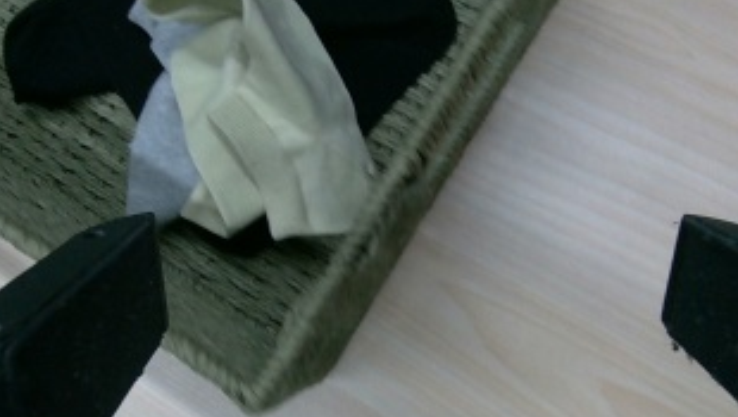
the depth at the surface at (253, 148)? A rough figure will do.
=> Approximately 0.24 m
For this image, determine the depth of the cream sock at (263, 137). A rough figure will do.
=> Approximately 0.24 m
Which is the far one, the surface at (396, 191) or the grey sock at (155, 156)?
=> The grey sock at (155, 156)
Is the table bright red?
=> No, it's pale wood-coloured.
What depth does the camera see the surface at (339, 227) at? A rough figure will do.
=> Approximately 0.24 m
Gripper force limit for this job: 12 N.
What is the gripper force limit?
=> The gripper force limit is 12 N.
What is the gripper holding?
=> The gripper isn't holding anything; its jaws are open.
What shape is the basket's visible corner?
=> Roughly a right angle
